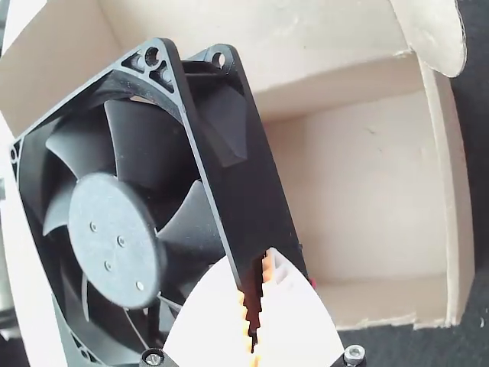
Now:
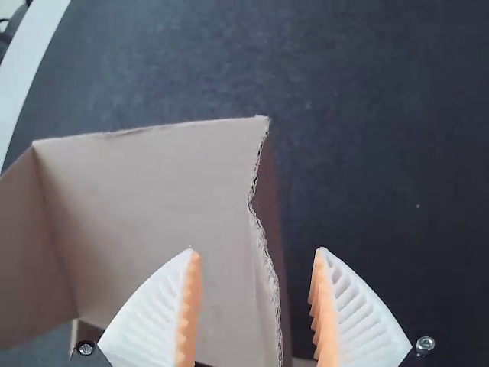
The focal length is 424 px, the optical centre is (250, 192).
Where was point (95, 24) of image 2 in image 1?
out of view
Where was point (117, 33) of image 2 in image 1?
out of view
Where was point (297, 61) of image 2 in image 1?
out of view
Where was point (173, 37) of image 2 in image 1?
out of view
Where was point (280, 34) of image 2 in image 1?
out of view
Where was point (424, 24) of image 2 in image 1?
out of view
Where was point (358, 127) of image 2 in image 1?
out of view
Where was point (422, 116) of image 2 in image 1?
out of view
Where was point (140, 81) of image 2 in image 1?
out of view
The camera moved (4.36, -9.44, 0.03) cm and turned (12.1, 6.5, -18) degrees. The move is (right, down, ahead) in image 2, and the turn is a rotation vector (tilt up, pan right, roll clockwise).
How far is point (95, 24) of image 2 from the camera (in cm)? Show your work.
Same point in image 1: out of view, so can't triangulate
Estimated depth ≈ 52.7 cm
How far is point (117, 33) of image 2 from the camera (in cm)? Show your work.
Same point in image 1: out of view, so can't triangulate
Estimated depth ≈ 49.0 cm
